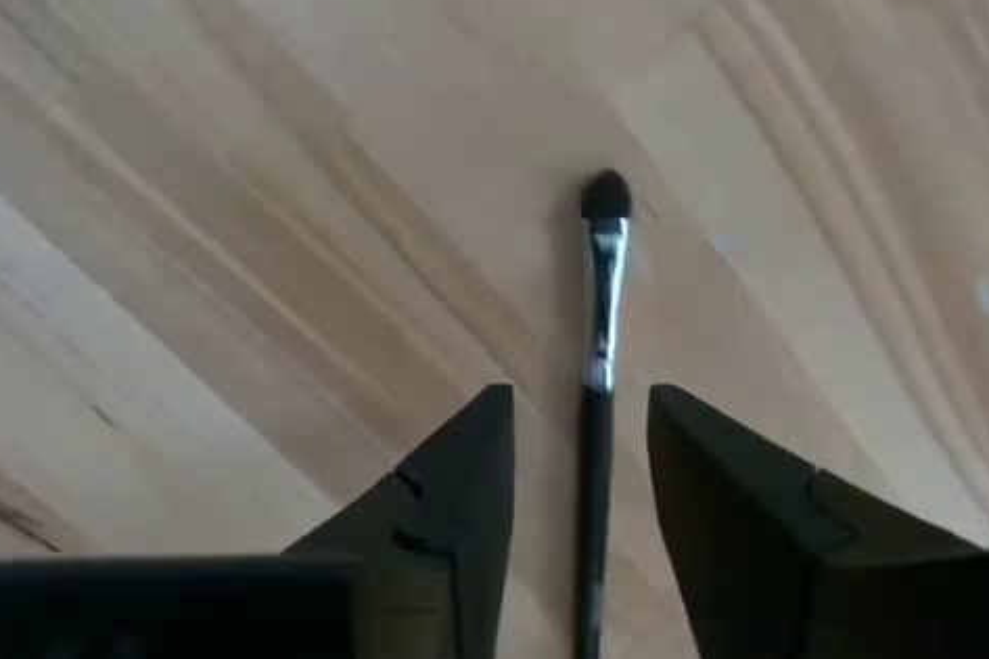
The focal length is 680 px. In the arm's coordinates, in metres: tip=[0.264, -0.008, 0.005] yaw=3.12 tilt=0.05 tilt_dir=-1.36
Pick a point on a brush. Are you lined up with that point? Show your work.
Brush: pixel (596, 365)
Going straight down, the gripper lands at: (583, 366)
Offset right in the image ≈ 0.003 m
Offset up in the image ≈ 0.000 m
Image right, in the arm's axes = (cos(yaw), sin(yaw)) = (cos(3.12), sin(3.12)) = (-1.000, 0.022)
Image up, in the arm's axes = (-sin(yaw), cos(yaw)) = (-0.022, -1.000)
Move = offset right × image right + offset up × image up = 0.003 × (-1.000, 0.022) + 0.000 × (-0.022, -1.000) = (-0.003, 0.000) m
Goal = tip + move = (0.264, -0.008) + (-0.003, 0.000) = (0.261, -0.008) m
Distance to move = √((-0.003)² + 0.000²) = 0.003 m
Lined up (within 0.02 m)? 0.003 < 0.02, so yes
